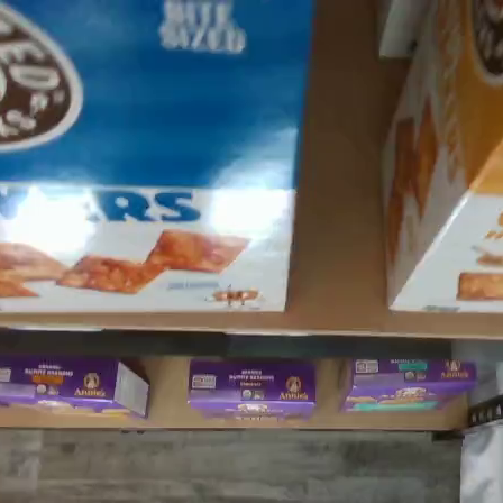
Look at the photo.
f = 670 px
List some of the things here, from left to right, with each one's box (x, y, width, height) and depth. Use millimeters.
purple snack box: [189, 359, 126, 61], 730 mm
purple snack box: [342, 359, 134, 52], 746 mm

